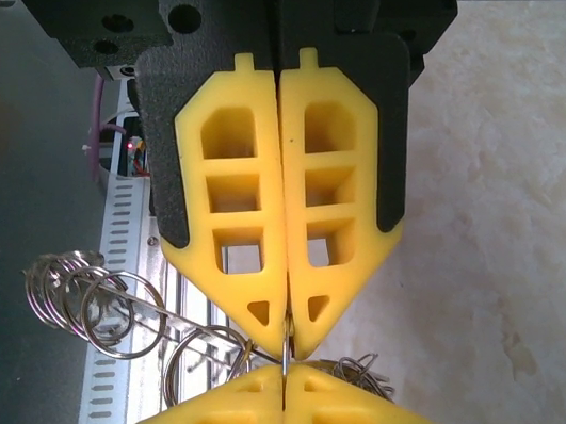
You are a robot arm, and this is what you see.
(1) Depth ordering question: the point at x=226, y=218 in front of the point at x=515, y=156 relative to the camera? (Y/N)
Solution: Y
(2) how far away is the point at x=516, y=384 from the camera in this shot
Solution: About 38.3cm from the camera.
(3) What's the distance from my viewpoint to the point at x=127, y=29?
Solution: It's roughly 9.9cm from the lens.
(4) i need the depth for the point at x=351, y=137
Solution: It's 8.7cm away.
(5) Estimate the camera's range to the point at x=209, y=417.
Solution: Maybe 6.9cm.
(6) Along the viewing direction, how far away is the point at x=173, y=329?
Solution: Somewhere near 38.7cm.
